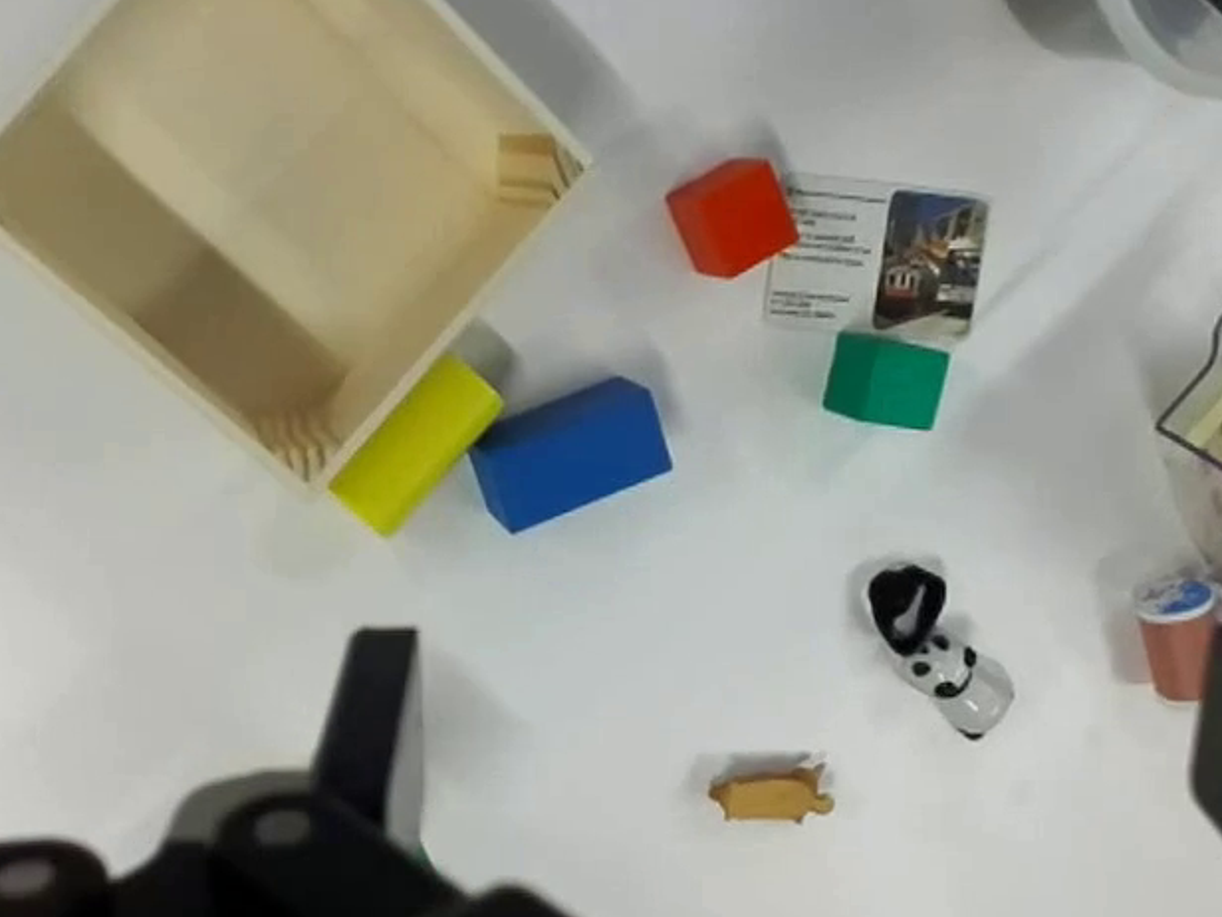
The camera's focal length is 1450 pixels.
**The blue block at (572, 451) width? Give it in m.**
approx. 0.036 m

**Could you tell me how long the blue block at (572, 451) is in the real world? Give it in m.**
approx. 0.062 m

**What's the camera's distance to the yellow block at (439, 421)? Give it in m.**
approx. 0.463 m

